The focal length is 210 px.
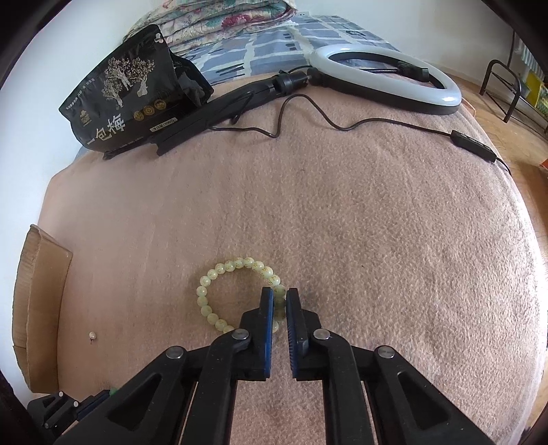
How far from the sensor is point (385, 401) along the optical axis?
0.046 m

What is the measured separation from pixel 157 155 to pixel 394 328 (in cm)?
29.9

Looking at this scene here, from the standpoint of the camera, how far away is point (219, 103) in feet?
0.660

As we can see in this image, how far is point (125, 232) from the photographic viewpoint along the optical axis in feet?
0.601

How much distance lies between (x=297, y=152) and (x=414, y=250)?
128 mm

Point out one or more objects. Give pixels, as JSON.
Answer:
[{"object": "bracelet", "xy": [219, 269]}, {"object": "ring light", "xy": [386, 75]}]

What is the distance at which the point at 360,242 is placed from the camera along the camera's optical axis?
13.6 centimetres

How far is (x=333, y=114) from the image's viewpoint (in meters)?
0.193

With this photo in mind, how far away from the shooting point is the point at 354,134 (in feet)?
0.580

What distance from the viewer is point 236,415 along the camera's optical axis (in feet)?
0.334

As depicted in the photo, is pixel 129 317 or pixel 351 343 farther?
pixel 129 317

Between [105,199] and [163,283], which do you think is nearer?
[163,283]

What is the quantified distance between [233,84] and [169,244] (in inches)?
10.32

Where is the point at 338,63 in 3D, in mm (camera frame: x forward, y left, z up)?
(193, -81, 225)

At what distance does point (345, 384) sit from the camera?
0.164 feet

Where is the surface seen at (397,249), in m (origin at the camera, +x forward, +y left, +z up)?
(0.128, -0.084, -0.008)

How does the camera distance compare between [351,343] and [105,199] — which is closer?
[351,343]

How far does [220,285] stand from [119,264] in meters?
0.123
